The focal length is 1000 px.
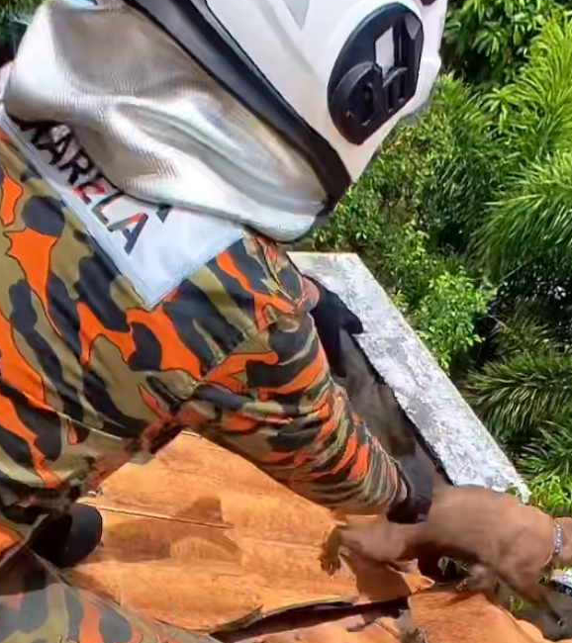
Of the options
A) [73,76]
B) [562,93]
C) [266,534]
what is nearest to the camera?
[73,76]

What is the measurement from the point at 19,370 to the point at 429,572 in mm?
1260

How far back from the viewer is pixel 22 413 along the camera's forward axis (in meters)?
1.53

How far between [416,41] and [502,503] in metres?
1.02

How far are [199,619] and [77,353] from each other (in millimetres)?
1018

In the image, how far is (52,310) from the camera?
1471 mm

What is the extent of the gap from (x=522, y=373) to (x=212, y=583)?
4482 mm

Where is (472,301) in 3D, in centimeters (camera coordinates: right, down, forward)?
(141, -15, 763)

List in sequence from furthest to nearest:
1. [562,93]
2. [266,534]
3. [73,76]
[562,93], [266,534], [73,76]

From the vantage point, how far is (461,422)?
308 cm

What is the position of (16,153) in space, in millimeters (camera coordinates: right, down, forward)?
(-395, -242, 1516)

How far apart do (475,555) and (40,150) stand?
4.06ft

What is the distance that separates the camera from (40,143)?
1514 mm

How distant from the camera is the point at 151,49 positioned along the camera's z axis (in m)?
1.44

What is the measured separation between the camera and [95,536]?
2.32 meters

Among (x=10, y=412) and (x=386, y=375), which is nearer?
(x=10, y=412)

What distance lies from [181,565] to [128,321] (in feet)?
3.82

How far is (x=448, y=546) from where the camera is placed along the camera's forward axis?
6.97ft

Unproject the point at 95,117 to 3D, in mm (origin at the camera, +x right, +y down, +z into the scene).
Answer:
(-263, -279, 1434)

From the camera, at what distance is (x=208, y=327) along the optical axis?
1482 mm

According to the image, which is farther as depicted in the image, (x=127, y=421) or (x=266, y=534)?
(x=266, y=534)

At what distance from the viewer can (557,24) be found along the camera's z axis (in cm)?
850

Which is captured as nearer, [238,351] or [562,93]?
[238,351]
